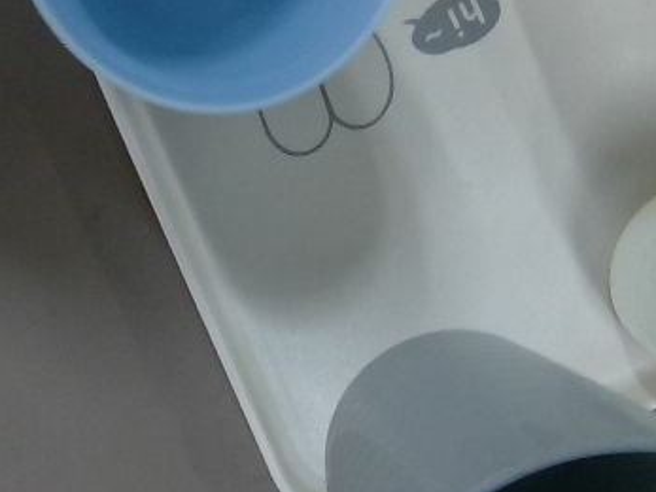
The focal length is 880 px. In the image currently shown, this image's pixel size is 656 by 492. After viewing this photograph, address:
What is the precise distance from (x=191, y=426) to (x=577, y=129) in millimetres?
152

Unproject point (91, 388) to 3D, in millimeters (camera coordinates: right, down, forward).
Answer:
(-72, 43, 262)

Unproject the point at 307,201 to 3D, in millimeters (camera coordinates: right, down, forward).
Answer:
(-6, -13, 265)

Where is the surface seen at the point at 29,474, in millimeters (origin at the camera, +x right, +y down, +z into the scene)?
(-92, 70, 263)

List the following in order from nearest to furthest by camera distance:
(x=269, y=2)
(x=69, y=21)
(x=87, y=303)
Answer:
(x=69, y=21) < (x=269, y=2) < (x=87, y=303)

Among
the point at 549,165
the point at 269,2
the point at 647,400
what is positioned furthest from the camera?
the point at 647,400

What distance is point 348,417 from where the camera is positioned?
0.621 feet

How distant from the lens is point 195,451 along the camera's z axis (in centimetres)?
27.4

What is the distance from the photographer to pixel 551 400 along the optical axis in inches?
6.31

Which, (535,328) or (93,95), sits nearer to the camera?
(93,95)

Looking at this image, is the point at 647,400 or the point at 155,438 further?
the point at 647,400

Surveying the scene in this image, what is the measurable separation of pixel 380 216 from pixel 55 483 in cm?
13.0

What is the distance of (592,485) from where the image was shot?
0.192m

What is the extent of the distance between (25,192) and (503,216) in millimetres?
145

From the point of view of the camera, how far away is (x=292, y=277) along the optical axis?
0.269 meters

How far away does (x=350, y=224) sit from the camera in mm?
269

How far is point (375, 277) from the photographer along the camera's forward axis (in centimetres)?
27.4

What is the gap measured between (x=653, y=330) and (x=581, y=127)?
0.066 metres

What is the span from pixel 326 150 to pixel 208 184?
0.120 ft

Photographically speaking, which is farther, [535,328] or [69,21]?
[535,328]

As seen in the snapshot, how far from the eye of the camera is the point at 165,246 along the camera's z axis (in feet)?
0.847

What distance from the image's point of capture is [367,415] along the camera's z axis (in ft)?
0.588

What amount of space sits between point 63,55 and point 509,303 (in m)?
0.157
